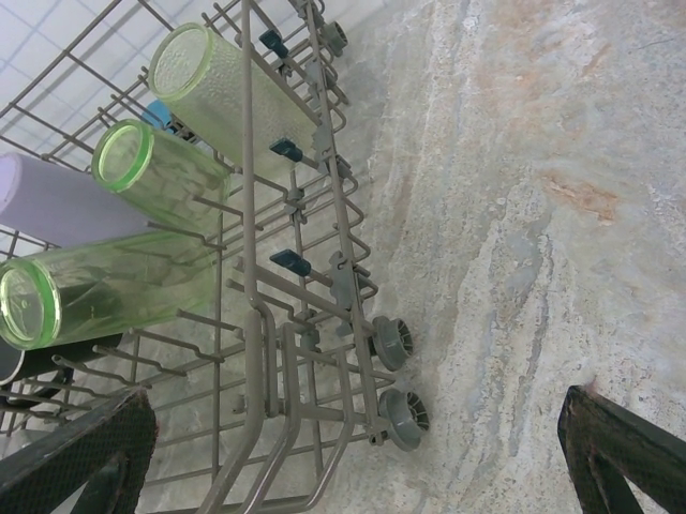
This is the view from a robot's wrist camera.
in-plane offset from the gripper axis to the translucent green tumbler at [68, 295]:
18.5 cm left, 6.7 cm down.
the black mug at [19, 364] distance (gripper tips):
36.0 cm.
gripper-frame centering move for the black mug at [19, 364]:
26.7 cm left, 15.0 cm down.
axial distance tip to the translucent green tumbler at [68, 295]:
15.9 cm.
